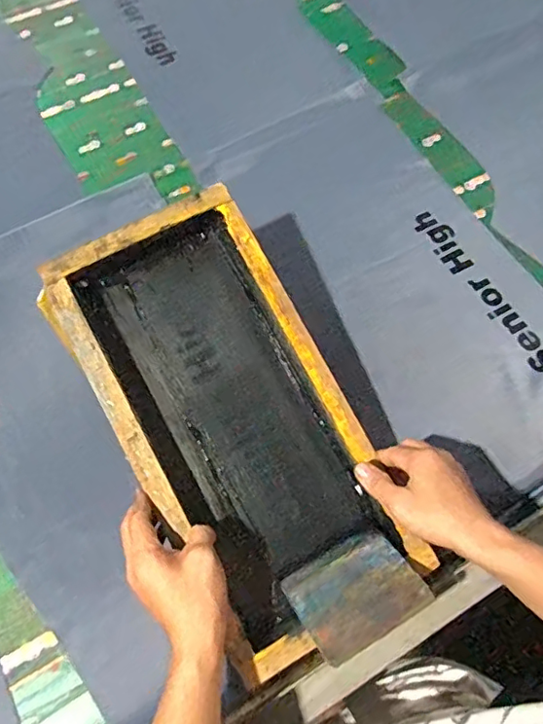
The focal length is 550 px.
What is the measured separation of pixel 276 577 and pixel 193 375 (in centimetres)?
22.1

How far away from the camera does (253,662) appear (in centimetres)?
50.0

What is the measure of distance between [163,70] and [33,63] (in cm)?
22.1

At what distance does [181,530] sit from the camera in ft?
1.68

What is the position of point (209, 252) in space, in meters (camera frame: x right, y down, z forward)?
(-0.069, -0.122, 0.618)

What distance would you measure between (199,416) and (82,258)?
0.657 ft

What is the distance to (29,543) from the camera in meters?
0.59

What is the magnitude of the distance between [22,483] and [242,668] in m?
0.31

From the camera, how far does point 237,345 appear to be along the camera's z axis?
60.4cm

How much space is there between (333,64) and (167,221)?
1.705 feet

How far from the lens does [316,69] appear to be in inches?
35.61

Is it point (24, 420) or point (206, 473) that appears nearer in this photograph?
point (206, 473)

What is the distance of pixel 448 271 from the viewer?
763 millimetres

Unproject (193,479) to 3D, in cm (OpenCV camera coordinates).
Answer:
(-8.0, 11.9, 56.4)

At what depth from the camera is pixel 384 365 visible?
27.42 inches

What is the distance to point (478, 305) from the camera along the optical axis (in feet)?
2.42

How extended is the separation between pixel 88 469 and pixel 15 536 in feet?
0.33

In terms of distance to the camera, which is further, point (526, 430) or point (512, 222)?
point (512, 222)

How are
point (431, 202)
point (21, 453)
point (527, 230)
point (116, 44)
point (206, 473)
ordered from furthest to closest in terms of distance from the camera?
1. point (527, 230)
2. point (116, 44)
3. point (431, 202)
4. point (21, 453)
5. point (206, 473)

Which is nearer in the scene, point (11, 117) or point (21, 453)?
point (21, 453)

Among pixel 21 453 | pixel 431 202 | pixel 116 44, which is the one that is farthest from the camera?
pixel 116 44

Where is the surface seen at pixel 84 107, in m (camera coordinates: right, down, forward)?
(-0.305, -0.414, 0.902)

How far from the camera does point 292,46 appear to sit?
936mm
